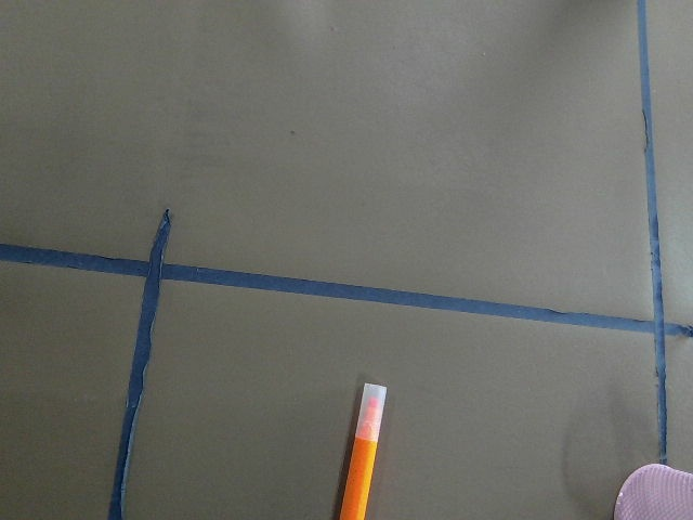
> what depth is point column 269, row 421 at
32.2 cm.
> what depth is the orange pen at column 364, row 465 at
32.6 cm.
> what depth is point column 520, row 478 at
36.3 cm.
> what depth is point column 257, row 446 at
31.8 cm.
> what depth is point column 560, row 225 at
41.0 cm.
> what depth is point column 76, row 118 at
32.1 cm.
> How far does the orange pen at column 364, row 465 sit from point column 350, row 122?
24.0 cm.
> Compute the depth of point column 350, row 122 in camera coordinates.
37.4 cm.
